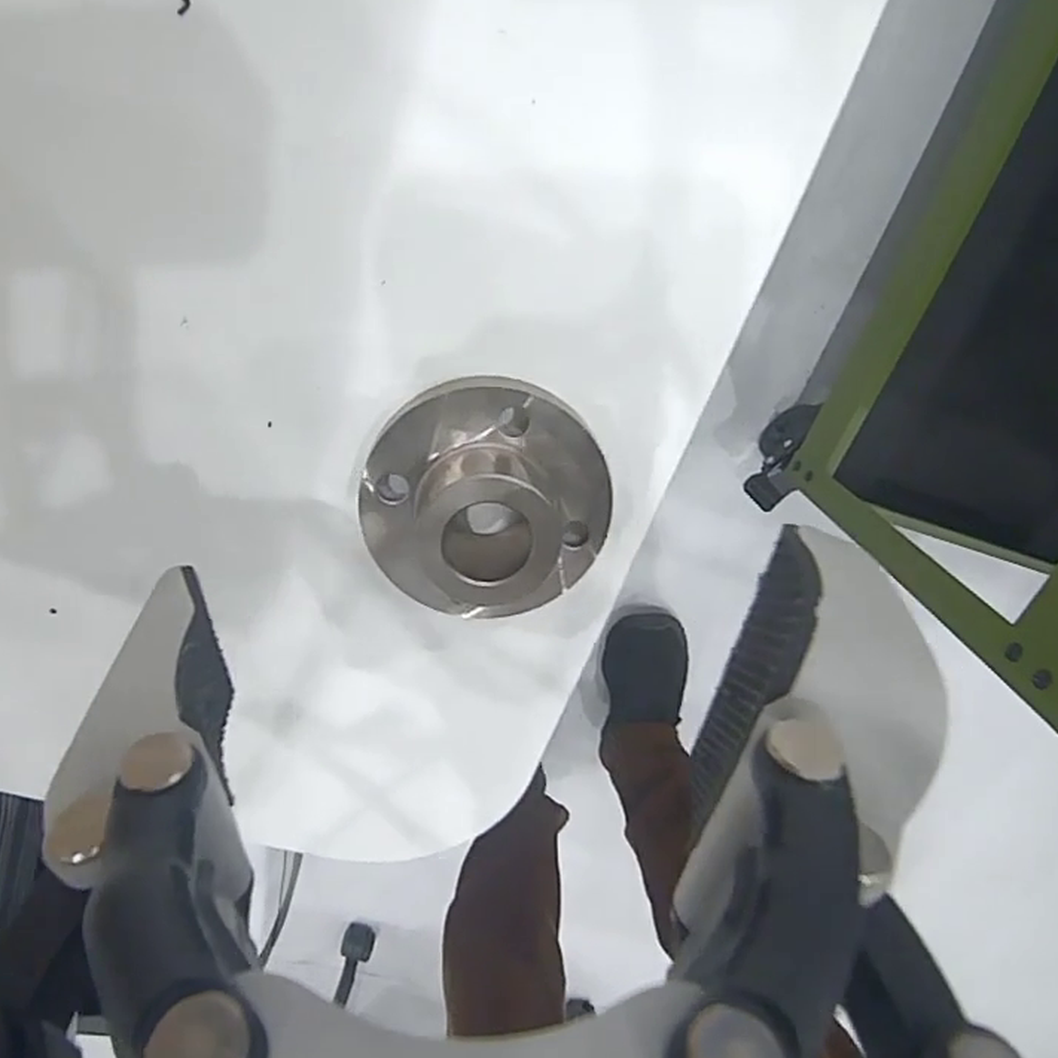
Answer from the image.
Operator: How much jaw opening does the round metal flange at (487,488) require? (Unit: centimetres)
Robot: 5.5 cm
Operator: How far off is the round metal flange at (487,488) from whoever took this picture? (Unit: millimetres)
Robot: 140 mm
